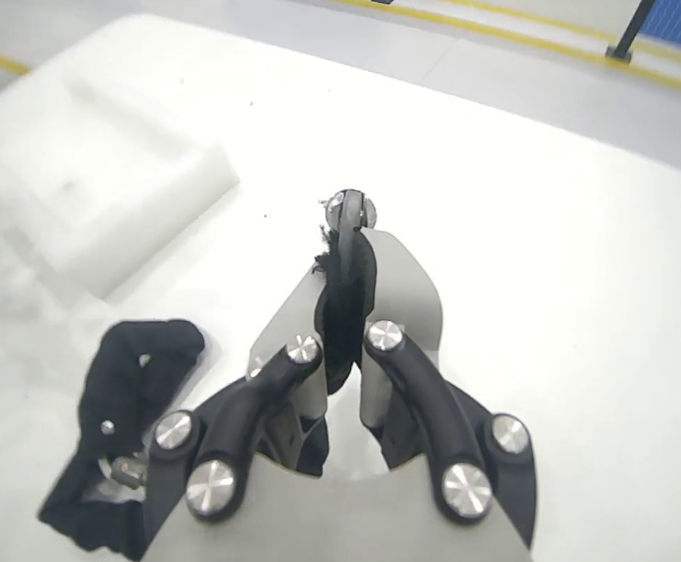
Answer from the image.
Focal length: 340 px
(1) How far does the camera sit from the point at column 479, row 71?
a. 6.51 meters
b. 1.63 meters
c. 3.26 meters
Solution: b
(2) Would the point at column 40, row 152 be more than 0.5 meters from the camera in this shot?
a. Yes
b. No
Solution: b
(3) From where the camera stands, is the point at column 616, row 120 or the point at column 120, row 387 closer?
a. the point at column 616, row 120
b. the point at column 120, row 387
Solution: b
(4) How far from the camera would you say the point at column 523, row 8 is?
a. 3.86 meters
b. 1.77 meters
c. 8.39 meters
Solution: b
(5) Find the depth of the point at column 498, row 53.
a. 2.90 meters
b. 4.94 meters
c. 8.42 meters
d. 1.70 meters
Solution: d
